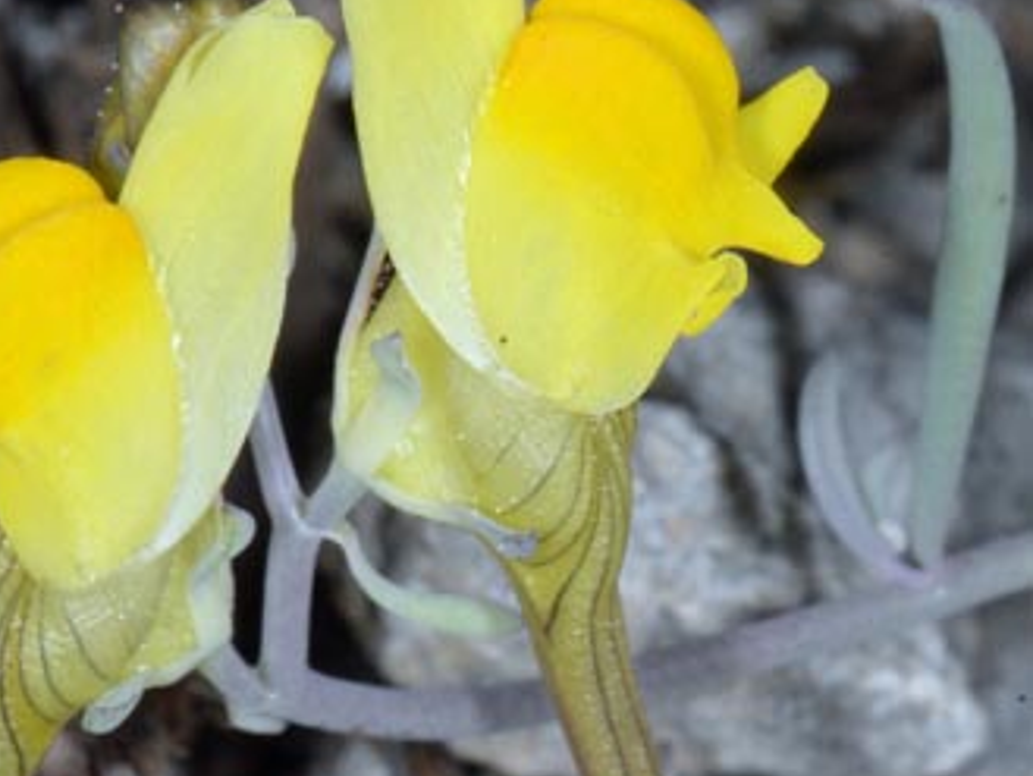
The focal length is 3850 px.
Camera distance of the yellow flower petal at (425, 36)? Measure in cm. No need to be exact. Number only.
9
